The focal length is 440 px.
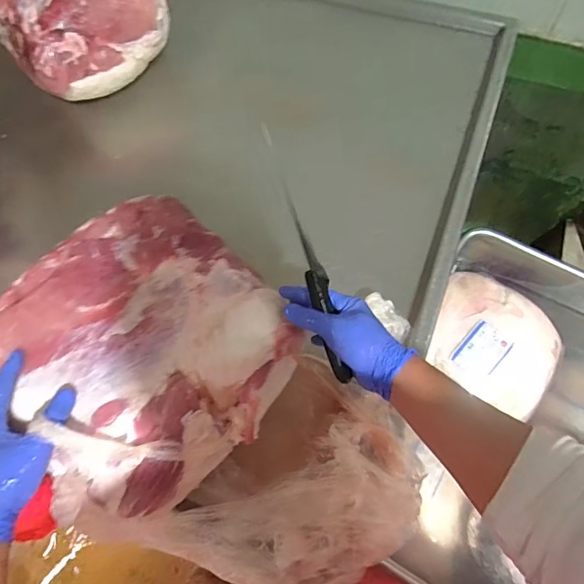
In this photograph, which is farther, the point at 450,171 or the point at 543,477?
the point at 450,171

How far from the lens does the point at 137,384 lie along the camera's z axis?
473 mm

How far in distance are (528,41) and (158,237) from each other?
105.4 centimetres

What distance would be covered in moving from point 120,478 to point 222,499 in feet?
0.58

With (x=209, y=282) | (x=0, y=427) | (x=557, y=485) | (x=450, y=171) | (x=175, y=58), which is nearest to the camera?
(x=557, y=485)

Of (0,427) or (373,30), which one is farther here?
(373,30)

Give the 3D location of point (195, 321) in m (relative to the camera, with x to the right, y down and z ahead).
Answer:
(-0.113, 0.035, 0.513)

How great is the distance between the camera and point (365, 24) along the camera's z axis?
891mm

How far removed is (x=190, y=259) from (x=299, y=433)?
0.30 m

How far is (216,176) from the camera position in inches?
41.10

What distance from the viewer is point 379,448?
60.8 cm

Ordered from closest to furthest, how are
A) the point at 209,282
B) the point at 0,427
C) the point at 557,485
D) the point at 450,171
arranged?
1. the point at 557,485
2. the point at 0,427
3. the point at 209,282
4. the point at 450,171

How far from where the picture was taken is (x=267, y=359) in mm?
507

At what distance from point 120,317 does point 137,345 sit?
43mm

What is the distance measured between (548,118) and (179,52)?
3.161 ft

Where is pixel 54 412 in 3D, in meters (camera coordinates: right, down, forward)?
(-0.237, 0.121, 0.440)

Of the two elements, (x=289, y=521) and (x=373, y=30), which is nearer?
(x=289, y=521)

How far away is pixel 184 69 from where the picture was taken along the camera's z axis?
94.3 centimetres

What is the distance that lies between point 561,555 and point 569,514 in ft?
0.10

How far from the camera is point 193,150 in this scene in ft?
3.42

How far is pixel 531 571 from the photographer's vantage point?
1.110ft

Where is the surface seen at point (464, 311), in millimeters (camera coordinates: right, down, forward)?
(357, 41, 913)

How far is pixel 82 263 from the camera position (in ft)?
1.82
